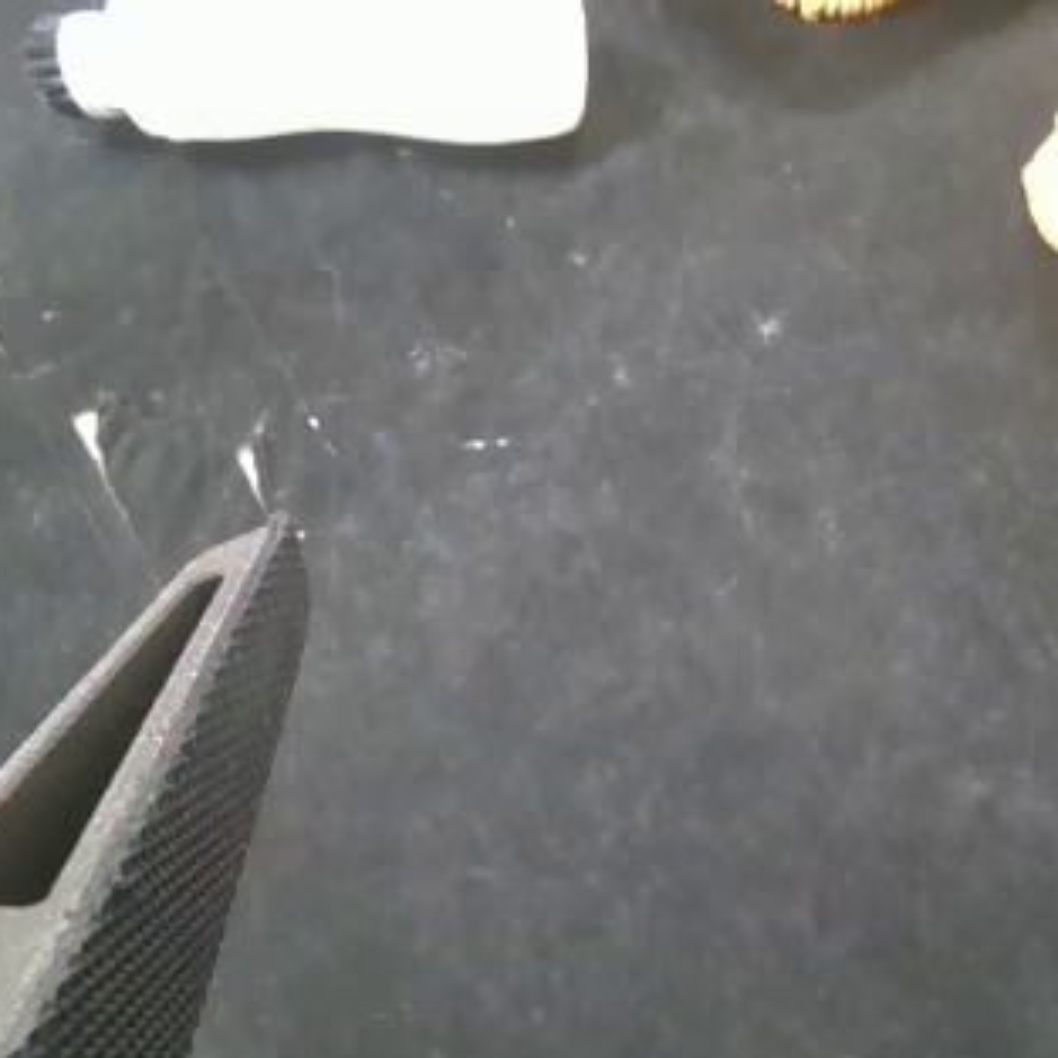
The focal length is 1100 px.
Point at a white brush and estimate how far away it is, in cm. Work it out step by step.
Location: (343, 69)
Edges: (32, 74), (586, 74)
Size in pixels = 586 - 32 = 554 px
Physical size ≈ 15.1 cm
Distance = focal length × physical size / size in pixels = 1100 × 15.1 / 554 = 30.0 cm
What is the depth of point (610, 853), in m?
0.219
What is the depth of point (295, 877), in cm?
22.4
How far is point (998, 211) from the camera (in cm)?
27.4
